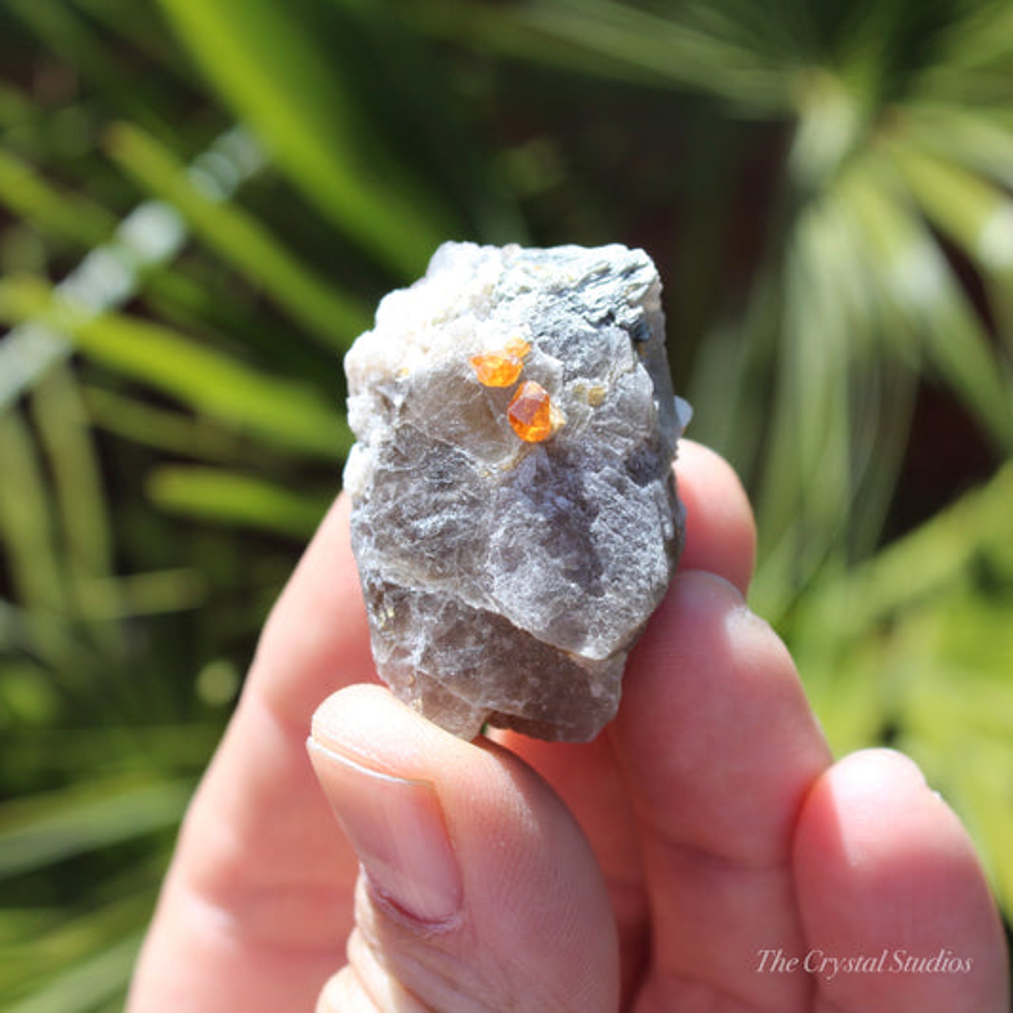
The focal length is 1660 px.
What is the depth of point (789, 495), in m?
0.180
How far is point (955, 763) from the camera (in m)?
0.158
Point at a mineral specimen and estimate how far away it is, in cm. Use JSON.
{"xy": [516, 483], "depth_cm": 12.5}
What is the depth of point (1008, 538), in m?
0.179
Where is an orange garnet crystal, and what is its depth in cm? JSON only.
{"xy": [500, 363], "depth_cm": 12.4}
